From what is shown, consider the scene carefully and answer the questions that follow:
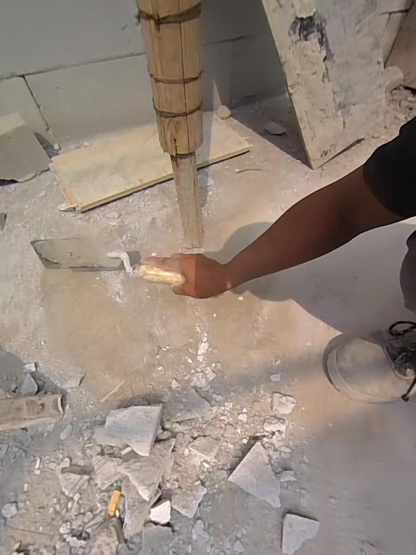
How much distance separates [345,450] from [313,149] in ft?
2.380

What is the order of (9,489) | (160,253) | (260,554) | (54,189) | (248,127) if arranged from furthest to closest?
1. (248,127)
2. (54,189)
3. (160,253)
4. (9,489)
5. (260,554)

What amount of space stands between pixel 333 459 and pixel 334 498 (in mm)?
46

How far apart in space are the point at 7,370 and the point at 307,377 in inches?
20.90

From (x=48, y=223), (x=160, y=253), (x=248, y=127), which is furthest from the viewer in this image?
(x=248, y=127)

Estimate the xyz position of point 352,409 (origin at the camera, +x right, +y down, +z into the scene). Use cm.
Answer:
(23.1, 21.2, 44.6)

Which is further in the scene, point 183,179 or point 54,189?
point 54,189

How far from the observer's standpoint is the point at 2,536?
0.369 m

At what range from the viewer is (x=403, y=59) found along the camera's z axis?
1095 mm

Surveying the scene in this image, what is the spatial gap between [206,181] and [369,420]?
661 millimetres

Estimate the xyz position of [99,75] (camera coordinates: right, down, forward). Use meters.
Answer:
(-0.325, -0.607, 0.836)

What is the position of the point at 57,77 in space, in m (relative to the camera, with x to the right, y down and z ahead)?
(-0.431, -0.575, 0.798)

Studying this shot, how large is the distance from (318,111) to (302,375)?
2.170ft

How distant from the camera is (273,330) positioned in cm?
52.8

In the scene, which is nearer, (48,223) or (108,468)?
(108,468)

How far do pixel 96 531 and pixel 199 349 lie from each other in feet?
0.910

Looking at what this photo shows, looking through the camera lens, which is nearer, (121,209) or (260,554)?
(260,554)

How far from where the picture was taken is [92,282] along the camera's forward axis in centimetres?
61.1

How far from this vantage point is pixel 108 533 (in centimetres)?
34.6

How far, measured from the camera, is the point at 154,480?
351 millimetres

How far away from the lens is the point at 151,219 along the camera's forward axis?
0.710m

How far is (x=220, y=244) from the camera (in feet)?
2.138

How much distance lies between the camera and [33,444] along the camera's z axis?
427mm
